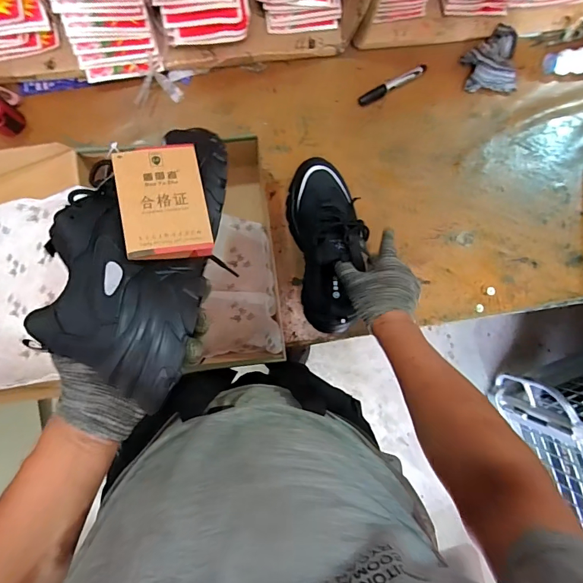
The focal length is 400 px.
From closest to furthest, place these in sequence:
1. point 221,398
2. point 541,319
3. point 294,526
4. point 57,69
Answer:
1. point 294,526
2. point 221,398
3. point 57,69
4. point 541,319

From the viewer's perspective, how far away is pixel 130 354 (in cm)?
29.6

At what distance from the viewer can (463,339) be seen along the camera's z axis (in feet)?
5.02

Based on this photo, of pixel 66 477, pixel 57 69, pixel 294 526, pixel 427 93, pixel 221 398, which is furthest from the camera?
pixel 427 93

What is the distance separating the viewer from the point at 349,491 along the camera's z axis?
329 mm

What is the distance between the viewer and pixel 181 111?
2.244 feet

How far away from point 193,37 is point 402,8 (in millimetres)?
361

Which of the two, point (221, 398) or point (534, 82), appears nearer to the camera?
point (221, 398)

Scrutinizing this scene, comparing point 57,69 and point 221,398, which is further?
point 57,69

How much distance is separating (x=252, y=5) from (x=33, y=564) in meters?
0.78

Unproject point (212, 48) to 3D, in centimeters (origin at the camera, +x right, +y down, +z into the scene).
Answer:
(-13.2, -40.7, 67.0)

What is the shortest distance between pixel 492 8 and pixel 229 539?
90.3 centimetres

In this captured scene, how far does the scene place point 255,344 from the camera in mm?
675

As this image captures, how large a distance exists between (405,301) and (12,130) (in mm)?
652

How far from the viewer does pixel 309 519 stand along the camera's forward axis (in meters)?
0.29

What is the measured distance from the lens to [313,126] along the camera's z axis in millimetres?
703

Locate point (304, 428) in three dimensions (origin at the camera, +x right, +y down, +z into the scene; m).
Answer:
(0.012, 0.130, 0.379)

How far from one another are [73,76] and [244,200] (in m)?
0.34

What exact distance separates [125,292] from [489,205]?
0.68m

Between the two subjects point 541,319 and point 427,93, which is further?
point 541,319

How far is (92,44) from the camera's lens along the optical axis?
62.0 cm

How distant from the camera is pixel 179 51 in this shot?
2.161 ft

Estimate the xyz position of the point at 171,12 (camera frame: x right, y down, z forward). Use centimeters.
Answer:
(-18.4, -42.6, 61.1)
